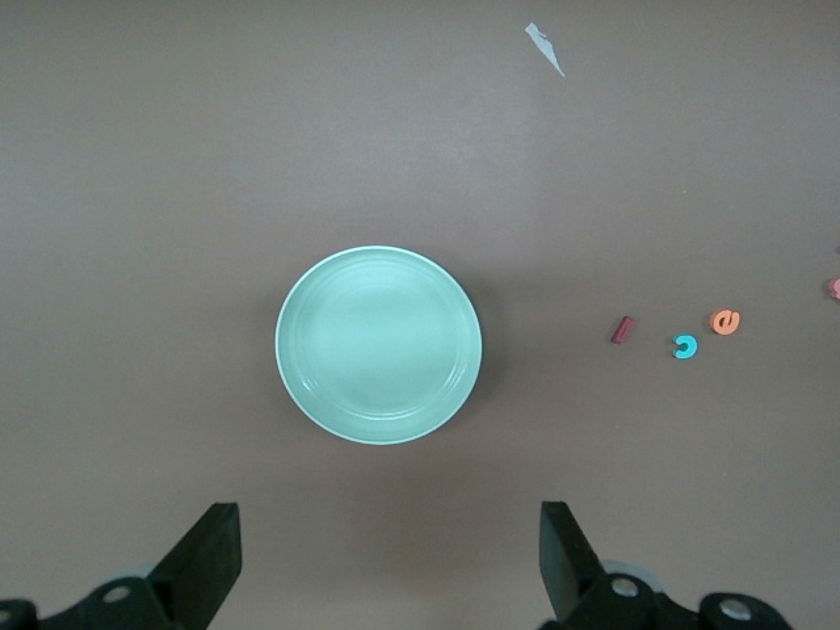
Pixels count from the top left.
How far should I advance the hand so its fingertips are level with the green plate at (379, 344), in m? Tell me briefly.
Around 0.345 m forward.
left or right to line up w/ the green plate at (379, 344)? Tell me briefly.
Easy: left.
By how much should the gripper move forward to bring its tips level with the paper scrap at (546, 49), in m? Tell me briefly.
About 0.316 m, forward only.
